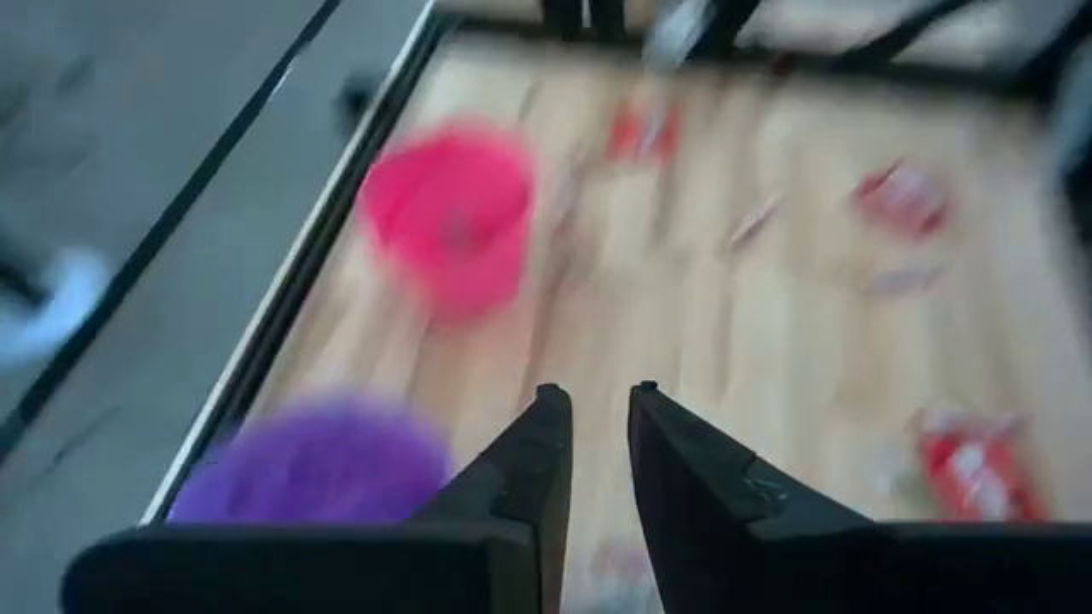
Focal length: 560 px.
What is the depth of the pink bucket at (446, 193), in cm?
49.3
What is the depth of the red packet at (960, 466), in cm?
45.0
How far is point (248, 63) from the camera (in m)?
2.11
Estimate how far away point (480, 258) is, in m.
0.42
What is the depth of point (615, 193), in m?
0.60
